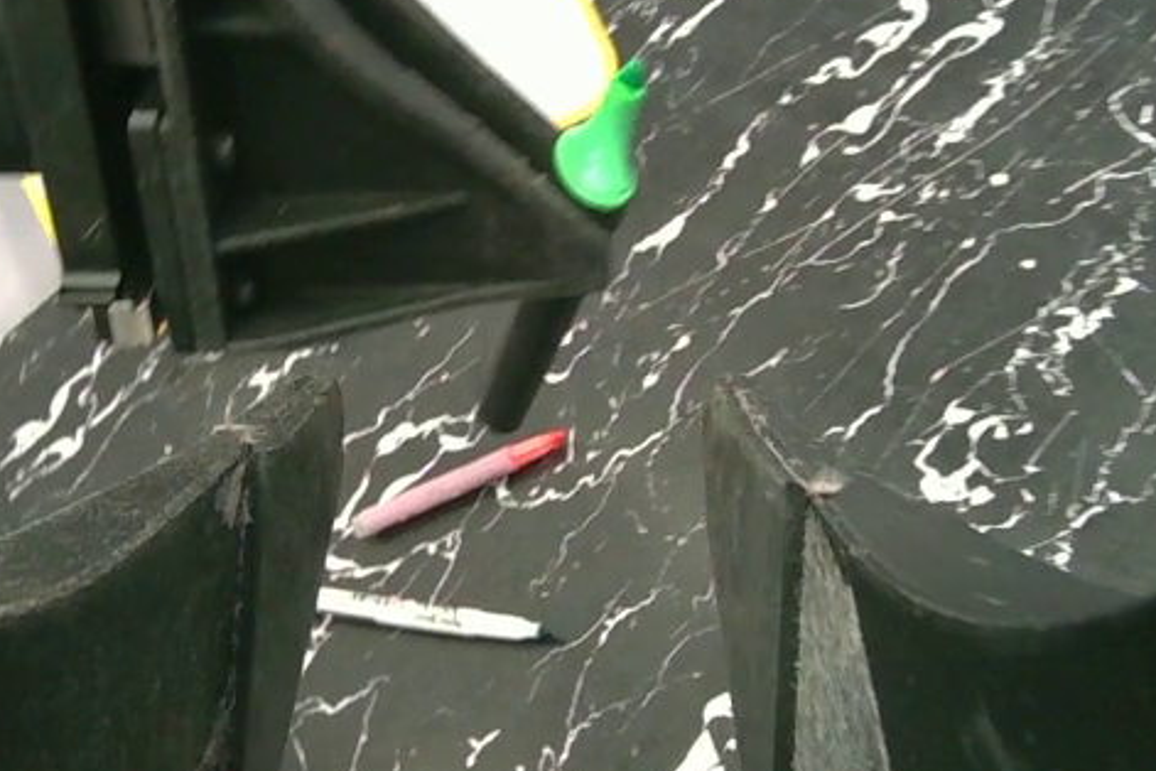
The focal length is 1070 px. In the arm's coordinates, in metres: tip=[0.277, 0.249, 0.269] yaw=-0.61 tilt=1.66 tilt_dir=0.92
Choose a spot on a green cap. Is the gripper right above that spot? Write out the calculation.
Green cap: at (595, 148)
Going straight down, the gripper lands: below the picture
Offset right in the picture ≈ 0.006 m
Offset up in the picture ≈ 0.076 m
Picture right, in the arm's axes = (cos(yaw), sin(yaw)) = (cos(-0.61), sin(-0.61)) = (0.820, -0.573)
Picture up, in the arm's axes = (-sin(yaw), cos(yaw)) = (0.573, 0.820)
Move = offset right × picture right + offset up × picture up = 0.006 × (0.820, -0.573) + 0.076 × (0.573, 0.820) = (0.048, 0.059) m
New position = tip + move = (0.277, 0.249) + (0.048, 0.059) = (0.325, 0.308) m
Length of the move = √(0.048² + 0.059²) = 0.076 m
Lined up (within 0.02 m)? 0.076 ≥ 0.02, so no
